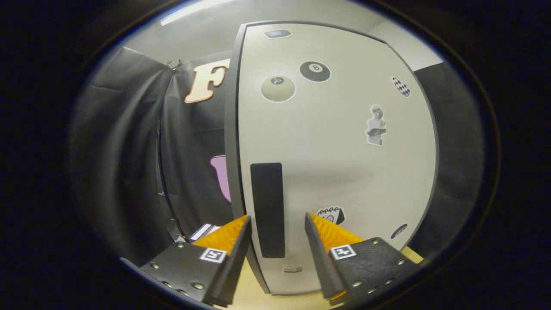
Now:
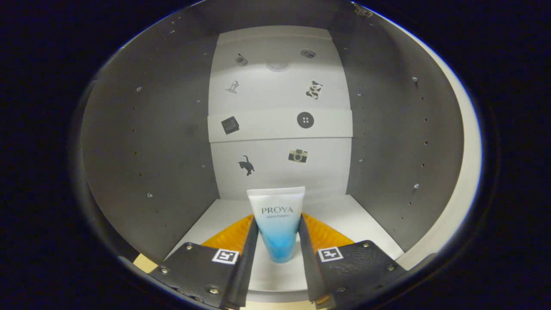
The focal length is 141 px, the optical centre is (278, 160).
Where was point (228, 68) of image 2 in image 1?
hidden
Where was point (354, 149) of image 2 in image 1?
hidden
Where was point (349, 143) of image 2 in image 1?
hidden
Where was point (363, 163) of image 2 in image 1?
hidden
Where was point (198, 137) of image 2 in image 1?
hidden
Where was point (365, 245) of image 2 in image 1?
on the gripper
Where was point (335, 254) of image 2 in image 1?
on the gripper
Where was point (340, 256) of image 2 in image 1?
on the gripper
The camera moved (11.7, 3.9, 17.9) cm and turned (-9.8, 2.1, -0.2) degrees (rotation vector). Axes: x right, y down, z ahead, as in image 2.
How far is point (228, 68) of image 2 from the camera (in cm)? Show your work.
Same point in image 1: hidden, so can't triangulate
Depth: about 28.2 cm
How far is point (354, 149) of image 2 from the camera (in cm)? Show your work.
Same point in image 1: hidden, so can't triangulate
Depth: about 31.6 cm
